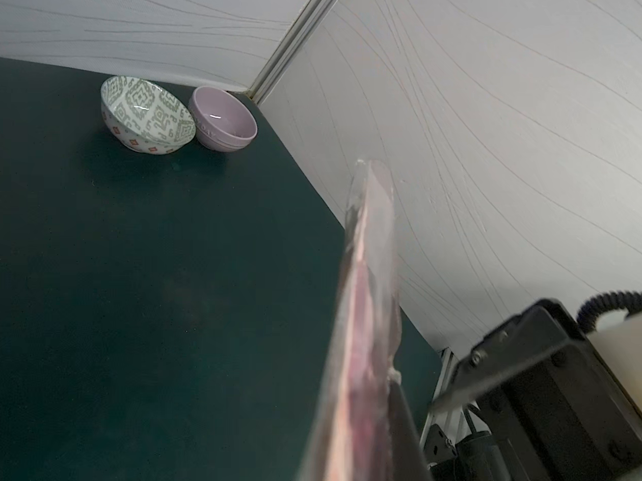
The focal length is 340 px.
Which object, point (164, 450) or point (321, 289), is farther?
point (321, 289)

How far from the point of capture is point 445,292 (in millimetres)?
736

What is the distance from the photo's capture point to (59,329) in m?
0.348

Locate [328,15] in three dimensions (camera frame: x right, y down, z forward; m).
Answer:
(0.019, -0.464, 0.720)

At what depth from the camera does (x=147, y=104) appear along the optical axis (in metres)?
0.503

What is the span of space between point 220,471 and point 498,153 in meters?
0.622

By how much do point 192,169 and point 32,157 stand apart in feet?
0.613

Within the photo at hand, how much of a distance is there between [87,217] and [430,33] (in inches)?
24.52

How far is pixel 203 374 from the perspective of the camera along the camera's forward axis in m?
0.403

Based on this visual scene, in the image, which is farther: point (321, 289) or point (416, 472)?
point (321, 289)

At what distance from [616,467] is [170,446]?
1.144ft

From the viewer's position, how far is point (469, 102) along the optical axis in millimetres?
616

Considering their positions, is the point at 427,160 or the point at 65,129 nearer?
the point at 65,129

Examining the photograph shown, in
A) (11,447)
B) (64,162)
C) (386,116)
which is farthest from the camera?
(386,116)

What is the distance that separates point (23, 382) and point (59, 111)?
314 mm

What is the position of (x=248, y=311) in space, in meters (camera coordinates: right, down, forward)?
(-0.093, 0.087, 0.485)

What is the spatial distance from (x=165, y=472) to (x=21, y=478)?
3.86 inches

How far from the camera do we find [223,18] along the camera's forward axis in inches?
24.37

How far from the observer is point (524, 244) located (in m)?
0.630

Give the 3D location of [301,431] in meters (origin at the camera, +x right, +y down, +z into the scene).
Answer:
(-0.019, 0.215, 0.438)

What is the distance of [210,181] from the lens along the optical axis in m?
0.569

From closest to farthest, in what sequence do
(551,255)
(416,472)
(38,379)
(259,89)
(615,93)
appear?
(416,472) < (38,379) < (615,93) < (551,255) < (259,89)

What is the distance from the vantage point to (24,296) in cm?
34.4
